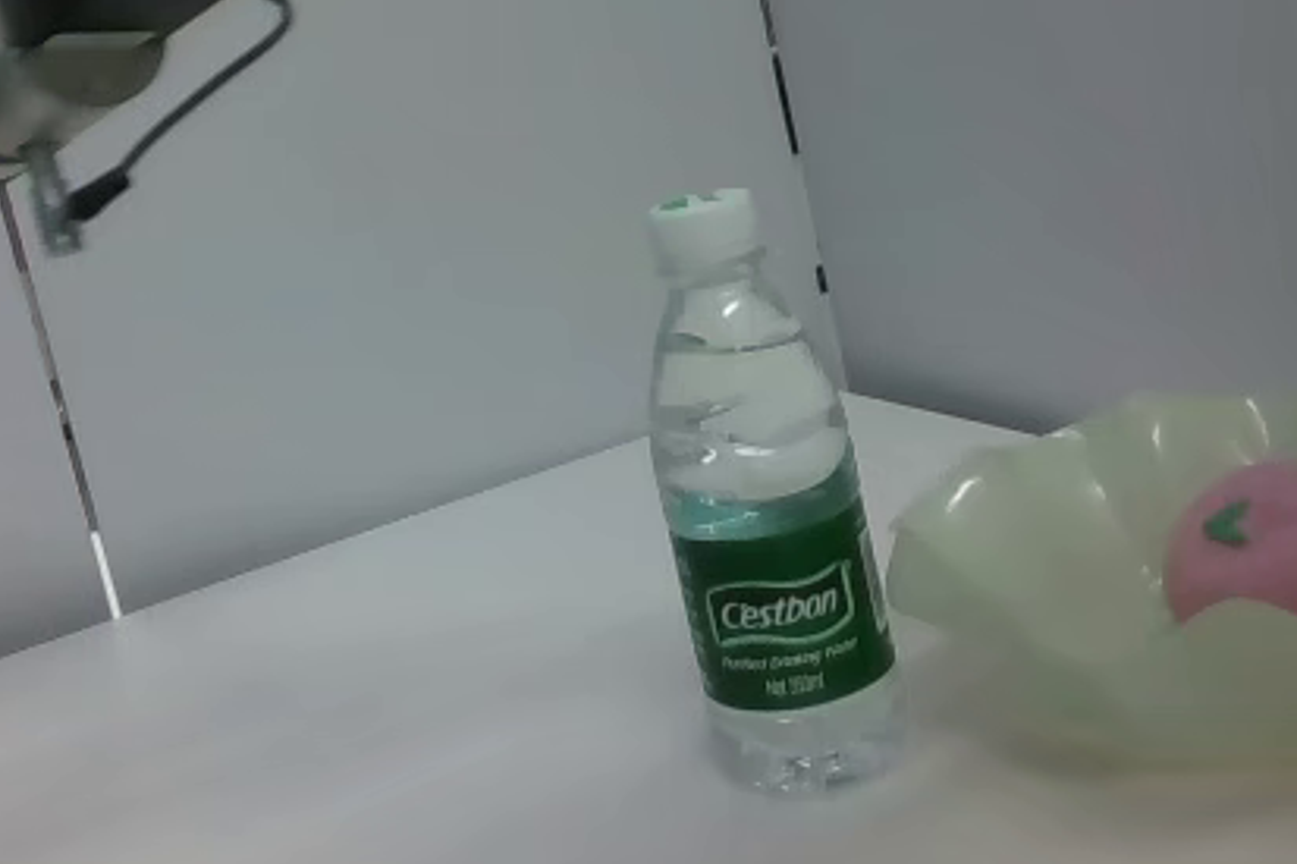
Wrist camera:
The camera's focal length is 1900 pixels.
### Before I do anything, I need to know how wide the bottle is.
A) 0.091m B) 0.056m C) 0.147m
B

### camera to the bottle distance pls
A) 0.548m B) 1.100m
A

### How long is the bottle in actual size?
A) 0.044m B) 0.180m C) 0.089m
B

